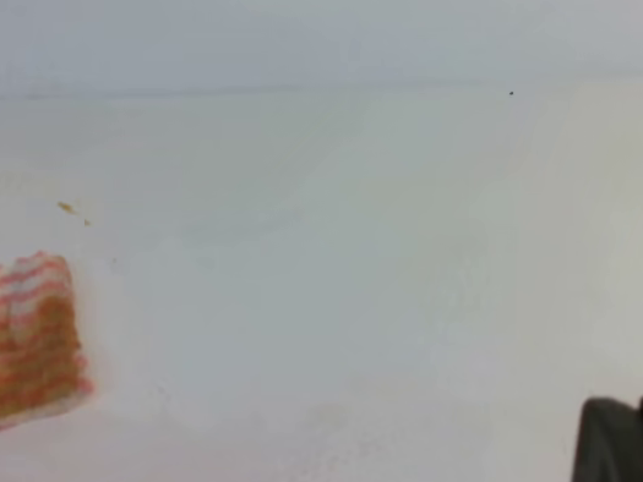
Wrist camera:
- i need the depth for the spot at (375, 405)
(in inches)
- 13 in
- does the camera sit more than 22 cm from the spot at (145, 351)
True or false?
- true
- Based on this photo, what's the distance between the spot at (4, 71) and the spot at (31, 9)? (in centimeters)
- 5 cm
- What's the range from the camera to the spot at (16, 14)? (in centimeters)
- 53 cm
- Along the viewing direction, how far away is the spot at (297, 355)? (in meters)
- 0.35 m
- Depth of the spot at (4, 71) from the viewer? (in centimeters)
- 55 cm
